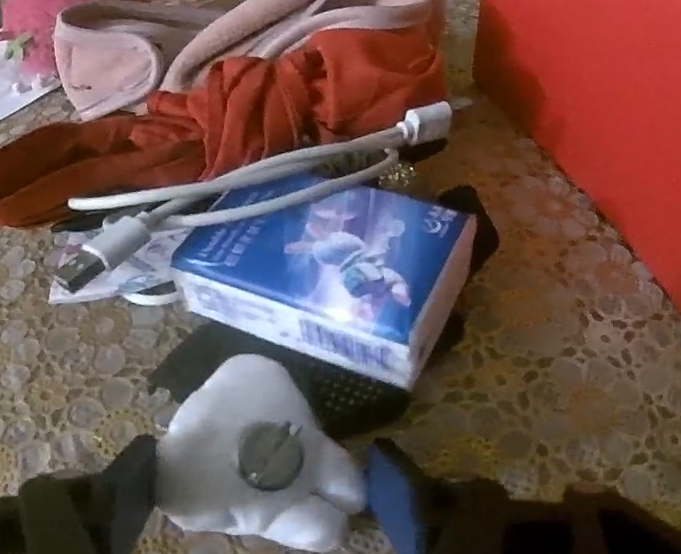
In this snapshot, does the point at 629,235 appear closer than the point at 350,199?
No

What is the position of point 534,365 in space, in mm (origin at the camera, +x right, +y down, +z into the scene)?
(68, 30, 198)

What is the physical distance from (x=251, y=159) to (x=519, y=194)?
0.125 m

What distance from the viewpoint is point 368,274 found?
153mm

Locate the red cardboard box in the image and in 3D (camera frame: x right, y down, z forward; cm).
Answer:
[658, 126], at (12.6, -6.0, 20.5)

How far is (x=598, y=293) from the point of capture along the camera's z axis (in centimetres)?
22.2

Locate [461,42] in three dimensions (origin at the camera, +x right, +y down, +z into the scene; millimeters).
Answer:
(85, -159, 379)

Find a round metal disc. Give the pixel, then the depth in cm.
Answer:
(267, 462), 13.0 cm

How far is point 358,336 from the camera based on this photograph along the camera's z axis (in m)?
0.147

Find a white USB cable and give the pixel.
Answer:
(251, 182)

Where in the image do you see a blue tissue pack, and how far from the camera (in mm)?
(330, 266), 155 mm

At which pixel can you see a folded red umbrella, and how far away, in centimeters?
(251, 110), 21.1 centimeters

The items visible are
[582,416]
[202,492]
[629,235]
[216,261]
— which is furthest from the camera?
[629,235]

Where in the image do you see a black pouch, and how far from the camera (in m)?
(346,394), 0.171 m

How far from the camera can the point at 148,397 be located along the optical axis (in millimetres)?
185

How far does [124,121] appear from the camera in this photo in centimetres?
20.9

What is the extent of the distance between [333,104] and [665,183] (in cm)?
13.4

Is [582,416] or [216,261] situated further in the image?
[582,416]

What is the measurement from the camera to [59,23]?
10.51 inches

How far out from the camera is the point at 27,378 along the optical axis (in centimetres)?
18.8

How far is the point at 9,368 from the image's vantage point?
190 mm

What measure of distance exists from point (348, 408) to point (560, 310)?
0.312 ft

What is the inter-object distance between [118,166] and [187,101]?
3.7 centimetres
